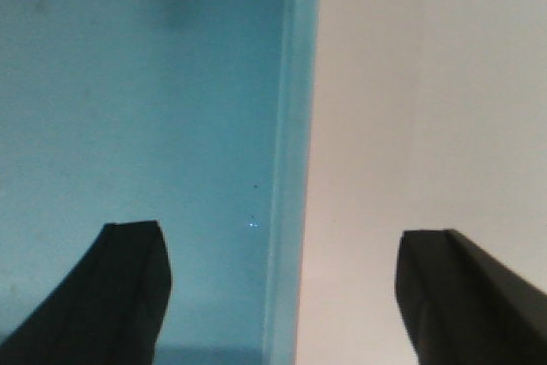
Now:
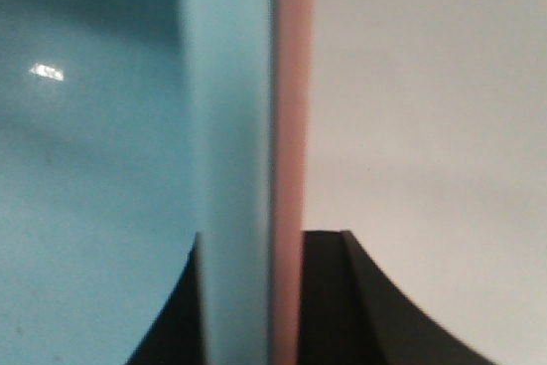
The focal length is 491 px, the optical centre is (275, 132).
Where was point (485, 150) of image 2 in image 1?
[374, 191]
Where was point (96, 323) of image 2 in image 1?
out of view
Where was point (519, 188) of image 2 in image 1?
[425, 225]
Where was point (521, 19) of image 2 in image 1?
[371, 21]
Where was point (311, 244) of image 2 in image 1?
on the gripper
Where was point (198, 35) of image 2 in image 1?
out of view
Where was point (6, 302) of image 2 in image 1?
out of view
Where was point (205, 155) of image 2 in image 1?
out of view
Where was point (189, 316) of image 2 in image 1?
on the gripper
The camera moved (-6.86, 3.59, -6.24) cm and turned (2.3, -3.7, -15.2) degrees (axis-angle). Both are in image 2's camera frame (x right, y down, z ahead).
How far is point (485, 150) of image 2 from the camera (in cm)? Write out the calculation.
Match in image 1: (374, 191)
Lens distortion: small
Without the rotation = (374, 191) rotated by (-2.3, 3.7, 15.2) degrees = (386, 241)
Disparity in x = 386 − 485 = -99 px
Pixels from centre = 386 − 275 = 111 px
Depth = (focal length × move right − pixels from centre × move ahead) ÷ disparity = (491 × (-6.86) − 111 × (-6.24)) ÷ (-99) = (-3368.26 − (-692.64)) ÷ (-99) = -2675.62 ÷ (-99) = 27.0 cm
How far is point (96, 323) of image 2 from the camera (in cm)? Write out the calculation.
Match in image 1: out of view, so can't triangulate
Depth by eye ≈ 19.9 cm
